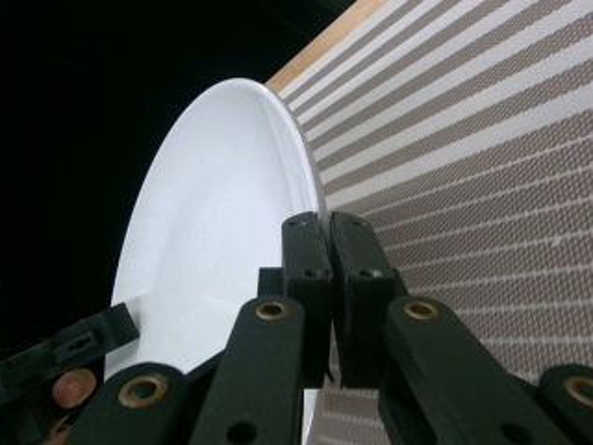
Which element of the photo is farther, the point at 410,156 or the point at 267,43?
the point at 267,43

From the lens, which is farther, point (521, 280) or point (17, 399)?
point (17, 399)

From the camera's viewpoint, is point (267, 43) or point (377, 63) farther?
point (267, 43)

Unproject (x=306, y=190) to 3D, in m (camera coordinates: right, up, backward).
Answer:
(0.003, 0.009, -0.115)

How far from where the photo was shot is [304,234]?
93 millimetres

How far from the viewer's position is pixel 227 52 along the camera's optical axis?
3.845 ft

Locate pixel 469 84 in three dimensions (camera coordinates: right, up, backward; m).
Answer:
(0.091, 0.073, -0.213)

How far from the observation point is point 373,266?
0.08 meters

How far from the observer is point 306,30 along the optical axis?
4.115 feet

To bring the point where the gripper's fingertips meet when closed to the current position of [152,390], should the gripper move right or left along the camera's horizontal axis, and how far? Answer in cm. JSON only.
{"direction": "left", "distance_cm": 2.7}

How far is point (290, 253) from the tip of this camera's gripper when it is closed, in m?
0.03

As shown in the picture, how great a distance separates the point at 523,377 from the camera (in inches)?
6.04

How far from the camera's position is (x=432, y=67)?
0.24 m

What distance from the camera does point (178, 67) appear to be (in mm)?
1115

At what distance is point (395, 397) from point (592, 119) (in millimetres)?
151

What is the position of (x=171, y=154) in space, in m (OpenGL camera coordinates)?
(-0.073, 0.039, -0.232)

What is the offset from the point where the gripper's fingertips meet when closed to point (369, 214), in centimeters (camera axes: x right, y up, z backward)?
(3.7, 1.1, -13.2)

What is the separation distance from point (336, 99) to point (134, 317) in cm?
21.1

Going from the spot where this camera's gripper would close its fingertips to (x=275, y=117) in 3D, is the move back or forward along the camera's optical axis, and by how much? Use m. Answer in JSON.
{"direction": "forward", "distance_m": 0.049}

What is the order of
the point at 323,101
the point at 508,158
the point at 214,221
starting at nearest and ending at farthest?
the point at 508,158 < the point at 214,221 < the point at 323,101

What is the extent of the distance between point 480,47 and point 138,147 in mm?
1042

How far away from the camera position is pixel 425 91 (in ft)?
0.78

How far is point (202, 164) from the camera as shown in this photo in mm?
219

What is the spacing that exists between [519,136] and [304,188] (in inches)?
4.76

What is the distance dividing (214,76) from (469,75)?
107.7 cm

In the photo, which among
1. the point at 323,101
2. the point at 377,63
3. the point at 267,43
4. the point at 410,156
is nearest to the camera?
the point at 410,156
